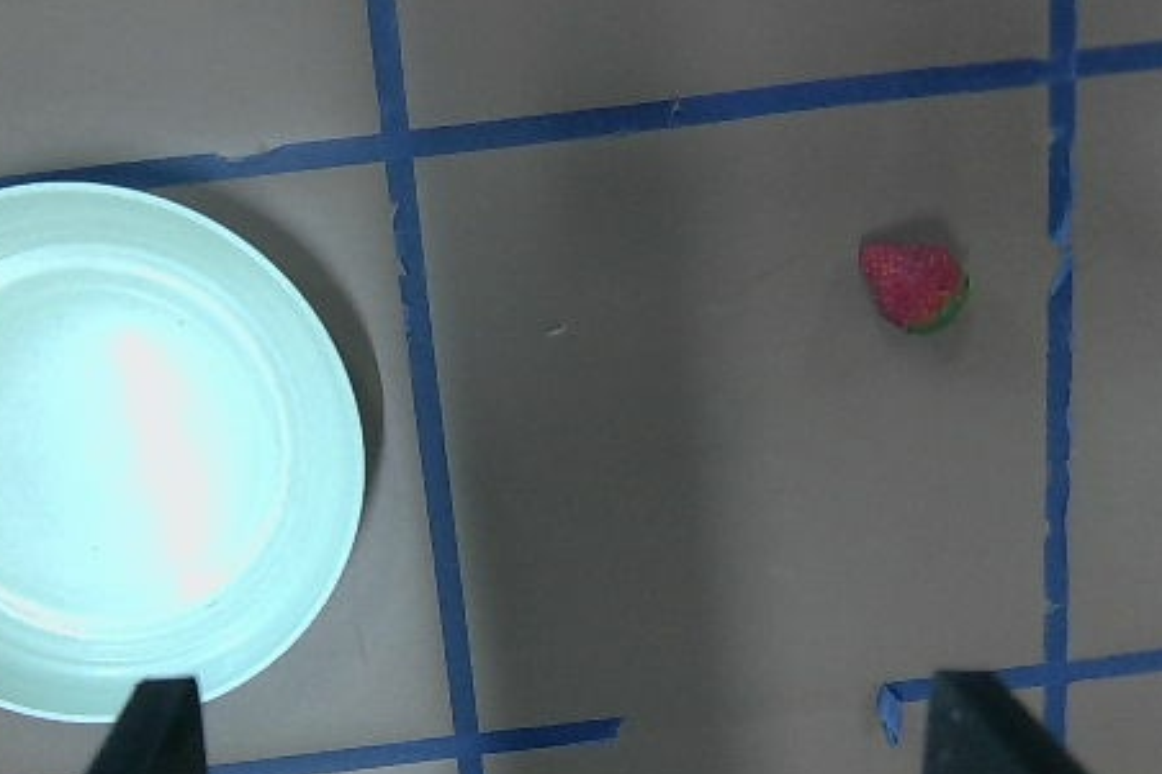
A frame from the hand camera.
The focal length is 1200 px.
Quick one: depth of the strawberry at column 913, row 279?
41.8cm
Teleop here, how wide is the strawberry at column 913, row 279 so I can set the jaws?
3.3cm
